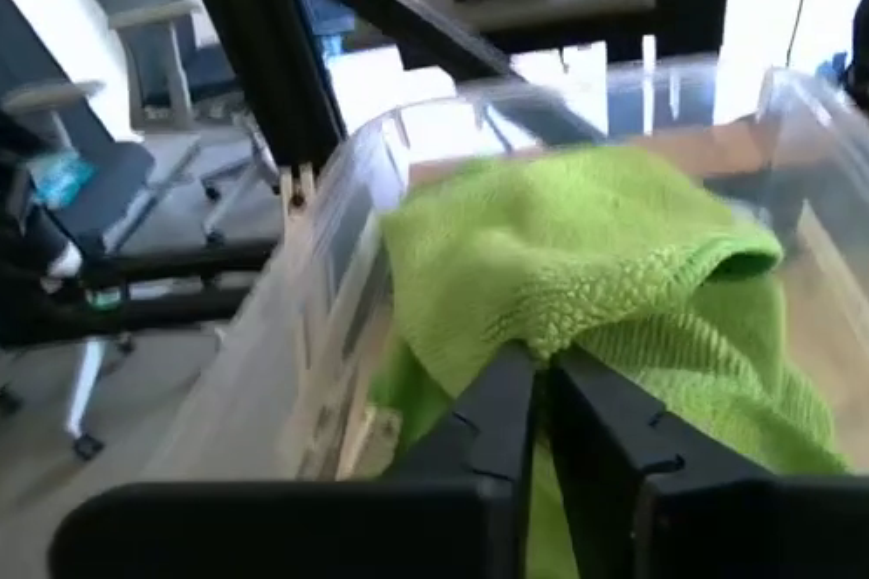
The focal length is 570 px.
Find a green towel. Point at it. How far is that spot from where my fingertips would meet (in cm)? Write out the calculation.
Where the fingertips would meet: pixel (546, 363), depth ≈ 10.9 cm
Green towel: pixel (559, 250), depth ≈ 12.4 cm
Forward = object depth − fingertip depth = 12.4 − 10.9 = 1.5 cm
Right of the fingertips ≈ 0.4 cm
Down from the fingertips ≈ -2.2 cm
Distance = √(forward² + right² + down²) = √(1.5² + 0.4² + (-2.2)²) = 2.7 cm
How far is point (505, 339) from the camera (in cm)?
10.8
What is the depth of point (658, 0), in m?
0.611
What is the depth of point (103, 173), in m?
1.529
